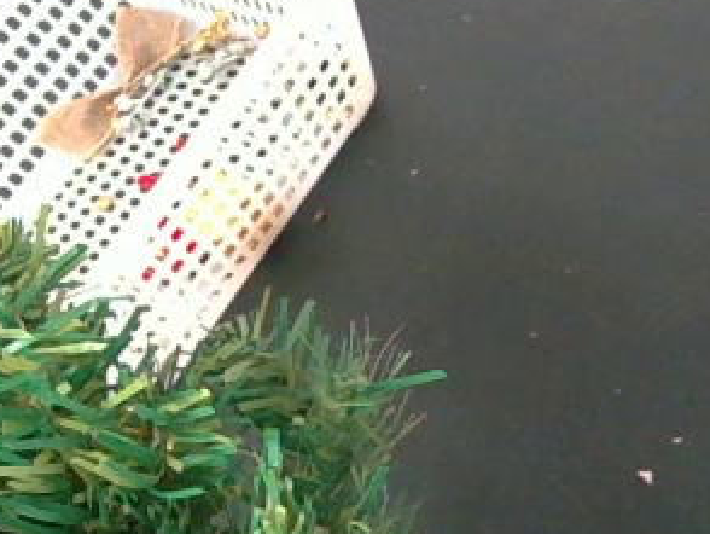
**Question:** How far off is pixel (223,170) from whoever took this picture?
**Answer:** 42.5 centimeters

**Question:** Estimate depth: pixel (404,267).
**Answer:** 44.9 centimeters

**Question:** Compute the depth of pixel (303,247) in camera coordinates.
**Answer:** 48.7 centimeters

